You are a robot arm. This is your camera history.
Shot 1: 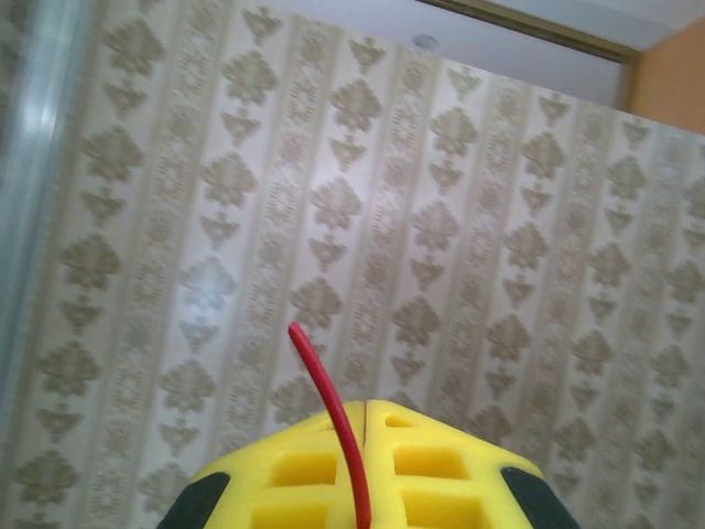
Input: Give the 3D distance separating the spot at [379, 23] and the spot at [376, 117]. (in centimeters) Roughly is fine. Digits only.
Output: 164
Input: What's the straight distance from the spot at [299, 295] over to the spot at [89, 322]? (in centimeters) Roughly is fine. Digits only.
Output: 26
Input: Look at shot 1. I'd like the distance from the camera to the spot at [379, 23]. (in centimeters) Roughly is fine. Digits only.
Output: 195
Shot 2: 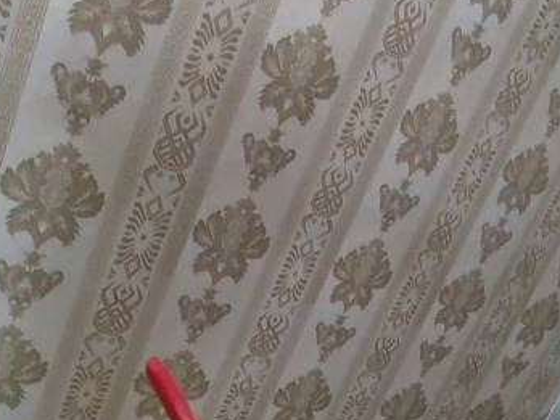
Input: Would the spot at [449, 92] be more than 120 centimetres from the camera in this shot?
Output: no
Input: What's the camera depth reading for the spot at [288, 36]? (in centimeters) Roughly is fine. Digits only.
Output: 45
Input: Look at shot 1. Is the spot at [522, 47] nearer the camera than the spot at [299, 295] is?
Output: no
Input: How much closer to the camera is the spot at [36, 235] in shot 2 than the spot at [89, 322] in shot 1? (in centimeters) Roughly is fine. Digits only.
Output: 11
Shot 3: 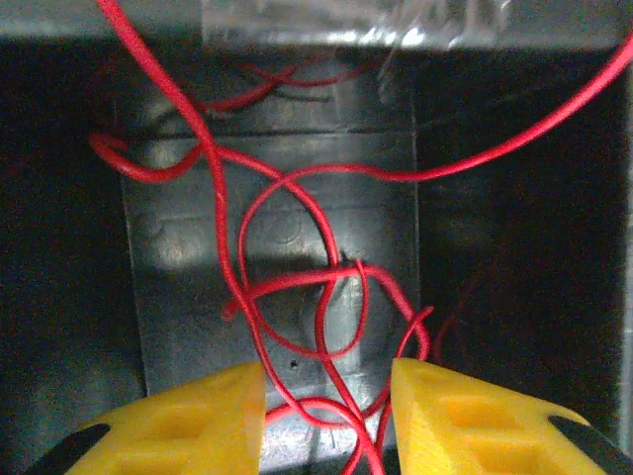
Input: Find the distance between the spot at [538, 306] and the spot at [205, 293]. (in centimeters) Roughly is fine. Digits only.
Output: 9
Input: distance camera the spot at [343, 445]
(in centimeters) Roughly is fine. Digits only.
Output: 14
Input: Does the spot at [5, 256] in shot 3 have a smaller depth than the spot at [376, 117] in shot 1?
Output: yes
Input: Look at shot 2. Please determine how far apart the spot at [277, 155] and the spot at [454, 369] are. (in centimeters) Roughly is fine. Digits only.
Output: 35
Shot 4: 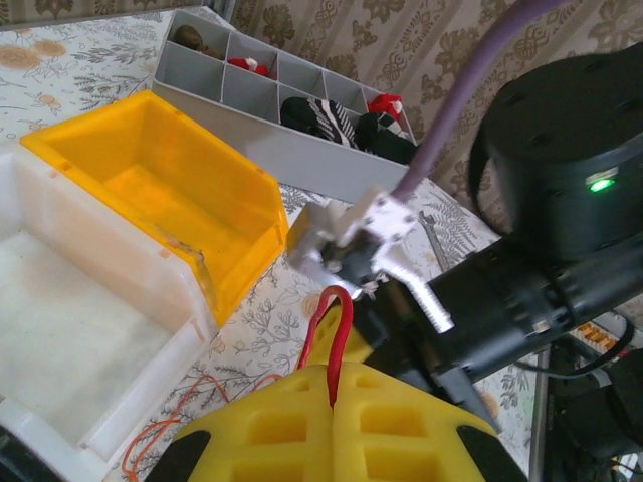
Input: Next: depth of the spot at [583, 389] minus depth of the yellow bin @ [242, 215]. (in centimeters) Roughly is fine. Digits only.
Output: 9
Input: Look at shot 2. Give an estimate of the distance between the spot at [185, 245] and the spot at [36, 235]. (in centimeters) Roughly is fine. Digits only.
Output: 11
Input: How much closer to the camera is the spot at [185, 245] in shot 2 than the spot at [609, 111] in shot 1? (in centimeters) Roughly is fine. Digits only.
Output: 17
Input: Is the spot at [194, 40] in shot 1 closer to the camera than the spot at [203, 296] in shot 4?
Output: no
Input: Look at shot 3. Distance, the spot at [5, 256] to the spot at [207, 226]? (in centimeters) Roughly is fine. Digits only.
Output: 6
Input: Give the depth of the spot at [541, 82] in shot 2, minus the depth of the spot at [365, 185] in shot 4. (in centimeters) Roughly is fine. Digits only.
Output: 12
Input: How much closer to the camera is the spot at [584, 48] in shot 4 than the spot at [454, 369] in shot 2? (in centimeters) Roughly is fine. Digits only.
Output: 18
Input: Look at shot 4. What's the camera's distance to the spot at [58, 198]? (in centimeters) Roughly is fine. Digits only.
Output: 25
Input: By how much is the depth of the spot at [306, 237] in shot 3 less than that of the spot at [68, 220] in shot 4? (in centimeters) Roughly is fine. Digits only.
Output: 14
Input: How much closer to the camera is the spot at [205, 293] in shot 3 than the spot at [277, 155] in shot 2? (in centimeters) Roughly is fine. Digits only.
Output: 36
